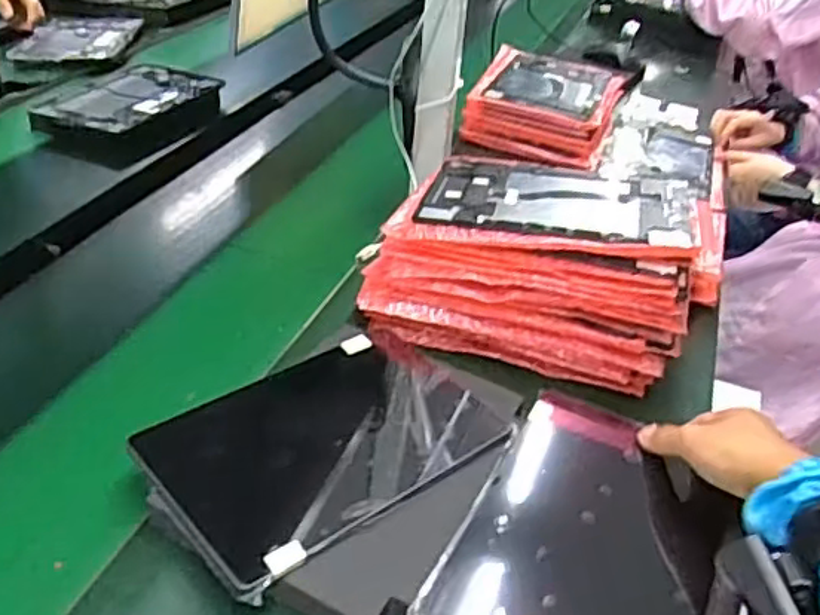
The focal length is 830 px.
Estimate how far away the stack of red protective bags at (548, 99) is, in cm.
129.3
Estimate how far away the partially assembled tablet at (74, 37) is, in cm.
144.7
